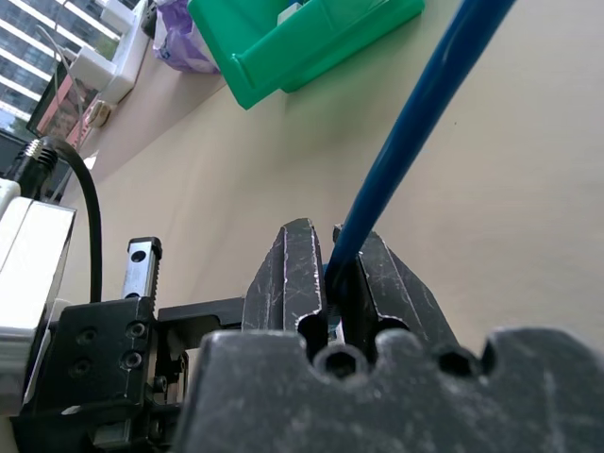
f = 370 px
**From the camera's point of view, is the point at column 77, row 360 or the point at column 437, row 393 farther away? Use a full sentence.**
Between the point at column 437, row 393 and the point at column 77, row 360, the one lying at greater depth is the point at column 77, row 360.

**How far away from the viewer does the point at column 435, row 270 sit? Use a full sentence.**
The camera sees the point at column 435, row 270 at a depth of 135mm.

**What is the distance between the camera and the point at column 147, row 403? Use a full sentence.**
The range from the camera to the point at column 147, row 403 is 109mm.

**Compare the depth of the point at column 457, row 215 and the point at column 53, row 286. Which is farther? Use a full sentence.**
For the point at column 457, row 215 versus the point at column 53, row 286, the deeper object is the point at column 457, row 215.

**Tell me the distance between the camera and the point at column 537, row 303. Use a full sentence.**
The estimated depth of the point at column 537, row 303 from the camera is 108mm.

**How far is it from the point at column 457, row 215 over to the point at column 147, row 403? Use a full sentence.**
The segment joining the point at column 457, row 215 and the point at column 147, row 403 has a length of 121mm.

